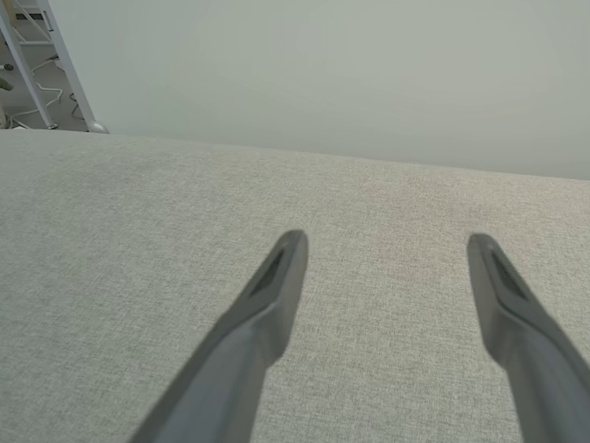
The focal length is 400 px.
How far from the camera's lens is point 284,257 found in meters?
0.101

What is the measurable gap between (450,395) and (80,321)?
242 millimetres

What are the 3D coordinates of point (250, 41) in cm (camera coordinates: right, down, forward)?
(-7.0, -28.4, 64.4)

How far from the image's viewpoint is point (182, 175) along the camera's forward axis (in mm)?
443

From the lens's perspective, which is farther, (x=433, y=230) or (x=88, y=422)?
(x=433, y=230)

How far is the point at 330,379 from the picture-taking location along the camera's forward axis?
0.780ft

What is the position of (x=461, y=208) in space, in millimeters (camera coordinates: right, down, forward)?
(155, -11, 355)

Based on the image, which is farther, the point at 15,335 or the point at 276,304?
the point at 15,335

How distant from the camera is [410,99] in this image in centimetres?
59.3

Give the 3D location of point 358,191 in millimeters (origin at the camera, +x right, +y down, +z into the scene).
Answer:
(62, -29, 393)

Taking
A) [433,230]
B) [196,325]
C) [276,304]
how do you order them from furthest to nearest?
[433,230] > [196,325] > [276,304]

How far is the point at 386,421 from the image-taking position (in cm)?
21.5

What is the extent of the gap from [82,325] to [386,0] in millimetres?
509

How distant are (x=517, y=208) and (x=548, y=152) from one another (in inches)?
11.31

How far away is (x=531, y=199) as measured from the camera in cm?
36.4

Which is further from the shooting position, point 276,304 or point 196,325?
point 196,325

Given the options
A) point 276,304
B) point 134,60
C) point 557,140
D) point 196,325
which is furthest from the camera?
point 134,60

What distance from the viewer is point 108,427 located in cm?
23.8

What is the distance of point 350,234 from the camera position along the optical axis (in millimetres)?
338

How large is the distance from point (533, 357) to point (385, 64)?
22.82 inches

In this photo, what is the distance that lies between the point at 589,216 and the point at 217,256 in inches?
13.20

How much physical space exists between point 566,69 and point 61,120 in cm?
164.3

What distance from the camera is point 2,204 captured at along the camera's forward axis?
16.71 inches
